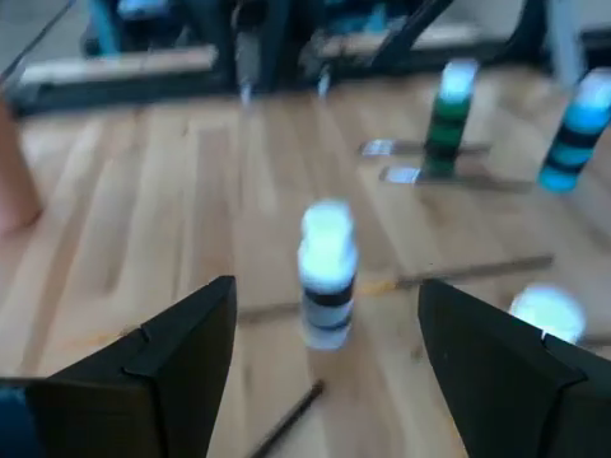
Find the distance between the point at column 186, row 271 and the camera. Answer: 32.7 cm.
As seen in the photo, which lies farther from the camera: the point at column 489, row 440 or the point at column 292, row 118? Answer: The point at column 292, row 118.
Checking: how far is the point at column 87, row 270 from my camera right now? Answer: 33.0 cm.
